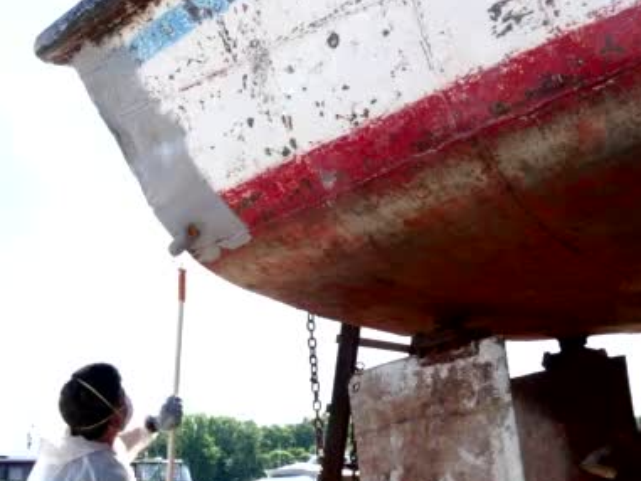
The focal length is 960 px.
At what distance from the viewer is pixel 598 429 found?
3.30 metres

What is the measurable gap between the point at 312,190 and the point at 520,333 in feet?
4.02

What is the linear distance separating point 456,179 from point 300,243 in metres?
0.54

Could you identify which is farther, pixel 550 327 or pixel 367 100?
pixel 550 327

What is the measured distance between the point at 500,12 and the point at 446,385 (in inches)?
43.8

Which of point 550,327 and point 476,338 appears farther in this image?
point 550,327

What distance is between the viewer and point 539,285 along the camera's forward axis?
9.42ft

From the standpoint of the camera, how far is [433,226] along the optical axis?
2.58 metres

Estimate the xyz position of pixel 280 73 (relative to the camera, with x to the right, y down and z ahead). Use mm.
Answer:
(-109, -452, 2592)

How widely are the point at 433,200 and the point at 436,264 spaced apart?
0.29m

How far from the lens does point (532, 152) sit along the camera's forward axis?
2.32 meters

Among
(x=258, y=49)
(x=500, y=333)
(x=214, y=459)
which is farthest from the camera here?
(x=214, y=459)

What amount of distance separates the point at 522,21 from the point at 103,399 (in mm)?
1478

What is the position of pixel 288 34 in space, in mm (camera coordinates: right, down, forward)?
(-86, -552, 2573)

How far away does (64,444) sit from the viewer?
2623mm

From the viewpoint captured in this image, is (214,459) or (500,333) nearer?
(500,333)

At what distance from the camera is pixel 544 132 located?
2283 mm

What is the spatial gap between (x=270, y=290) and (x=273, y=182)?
475 millimetres

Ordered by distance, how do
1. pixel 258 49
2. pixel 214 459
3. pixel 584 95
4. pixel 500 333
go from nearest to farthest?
pixel 584 95 → pixel 258 49 → pixel 500 333 → pixel 214 459

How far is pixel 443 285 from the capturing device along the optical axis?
2855 mm

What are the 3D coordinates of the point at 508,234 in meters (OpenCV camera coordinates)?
(0.49, -0.02, 2.56)

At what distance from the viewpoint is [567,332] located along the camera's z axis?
11.6ft

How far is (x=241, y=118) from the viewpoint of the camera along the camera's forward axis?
2.69 meters
